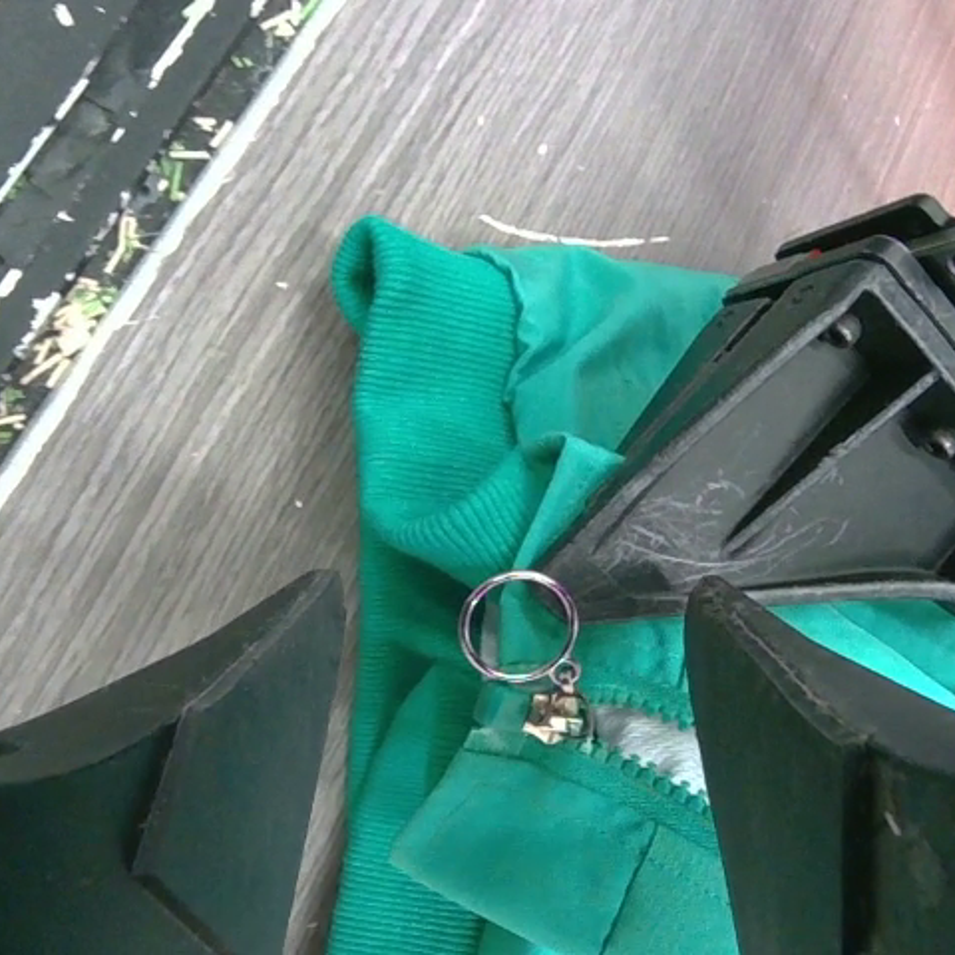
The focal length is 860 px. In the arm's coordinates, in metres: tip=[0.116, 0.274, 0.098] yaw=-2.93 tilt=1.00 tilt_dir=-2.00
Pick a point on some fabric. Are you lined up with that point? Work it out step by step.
Fabric: at (532, 846)
Going straight down, the gripper lands at: (419, 567)
Gap right in the picture ~ 0.011 m
Gap up in the picture ~ -0.054 m
Picture right, in the arm's axes = (cos(yaw), sin(yaw)) = (cos(-2.93), sin(-2.93)) = (-0.978, -0.210)
Picture up, in the arm's axes = (-sin(yaw), cos(yaw)) = (0.210, -0.978)
Move = gap right * picture right + gap up * picture up = 0.011 * (-0.978, -0.210) + (-0.054) * (0.210, -0.978) = (-0.022, 0.051) m
Goal = tip + move = (0.116, 0.274) + (-0.022, 0.051) = (0.094, 0.325) m
Distance to move = sqrt((-0.022)**2 + 0.051**2) = 0.056 m
Lined up (within 0.02 m)? 0.056 >= 0.02, so no
